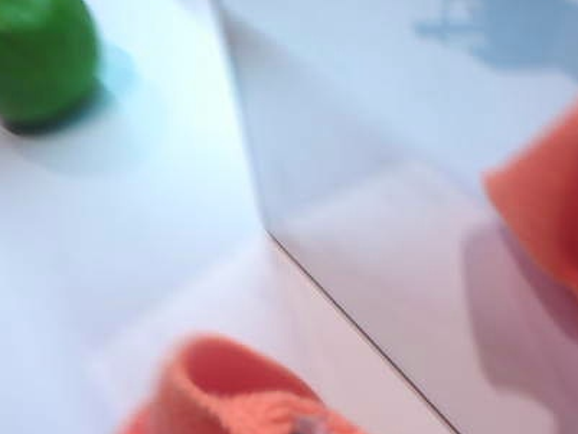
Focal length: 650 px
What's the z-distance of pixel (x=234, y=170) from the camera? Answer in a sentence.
The depth of pixel (x=234, y=170) is 334 mm.

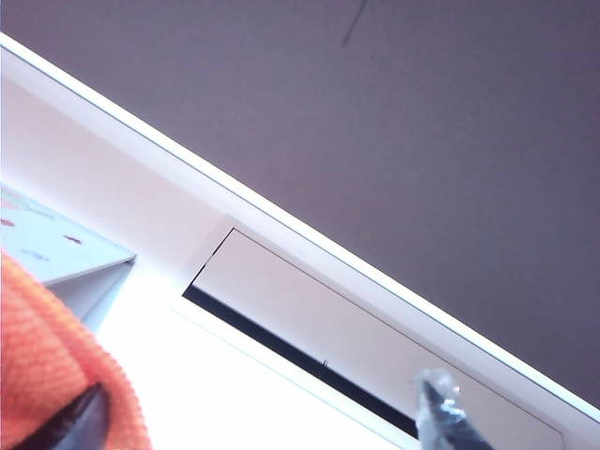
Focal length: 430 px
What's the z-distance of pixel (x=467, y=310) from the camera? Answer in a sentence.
The depth of pixel (x=467, y=310) is 413 mm.

